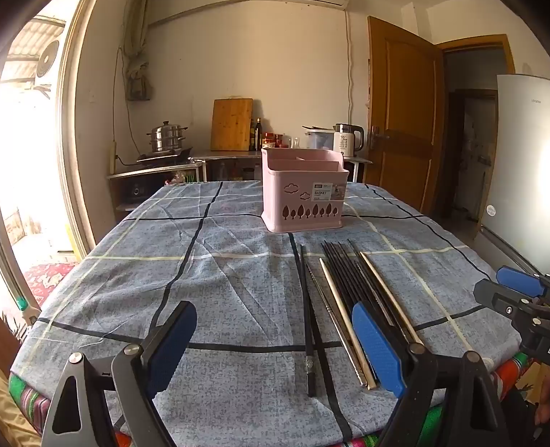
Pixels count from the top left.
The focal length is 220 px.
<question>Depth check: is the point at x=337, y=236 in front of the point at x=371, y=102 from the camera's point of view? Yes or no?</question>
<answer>Yes.</answer>
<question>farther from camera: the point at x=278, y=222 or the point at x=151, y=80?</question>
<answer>The point at x=151, y=80.</answer>
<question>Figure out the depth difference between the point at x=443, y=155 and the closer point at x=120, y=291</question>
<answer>1.285m.</answer>
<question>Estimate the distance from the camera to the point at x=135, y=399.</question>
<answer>0.039m.</answer>
